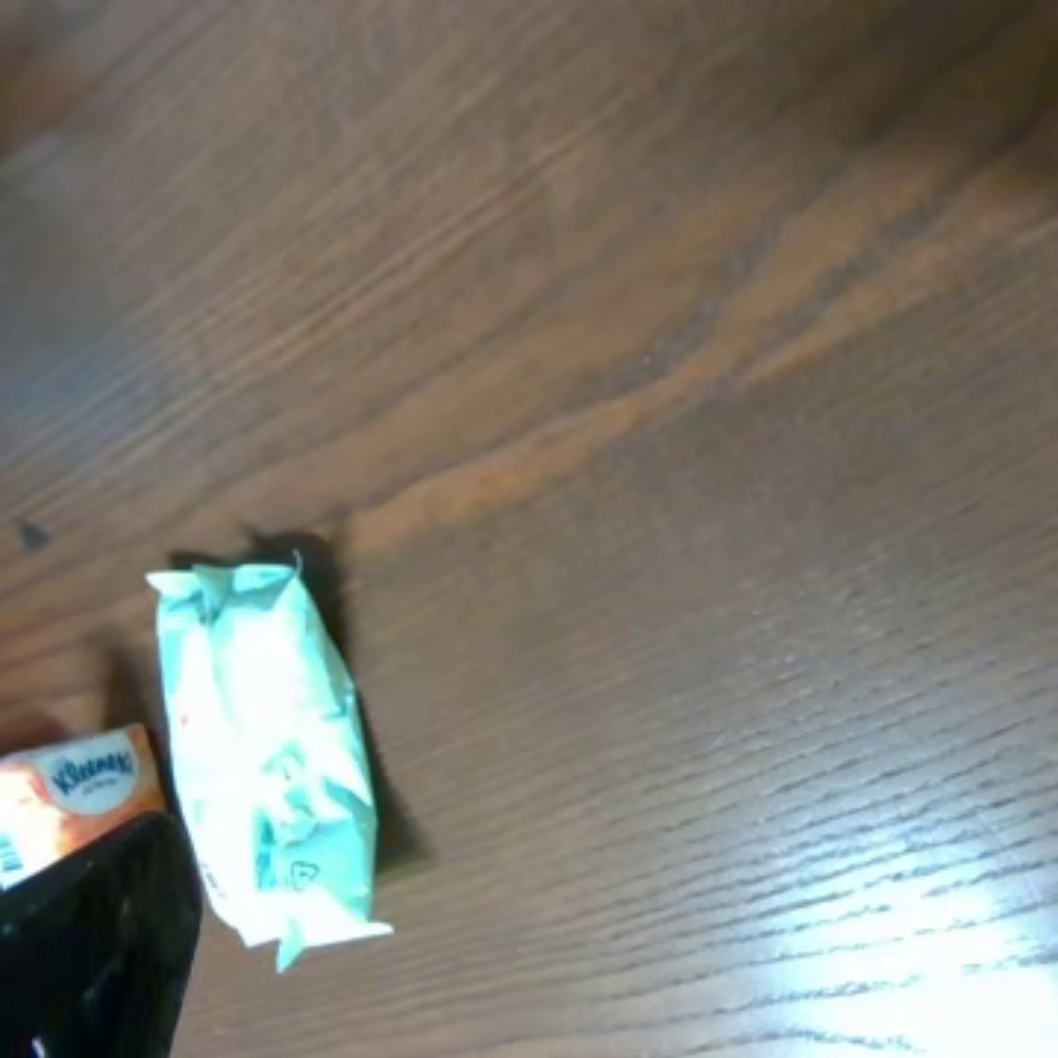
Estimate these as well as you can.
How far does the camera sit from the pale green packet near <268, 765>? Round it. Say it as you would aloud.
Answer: Twelve inches
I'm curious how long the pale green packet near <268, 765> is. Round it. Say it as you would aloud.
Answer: Five inches
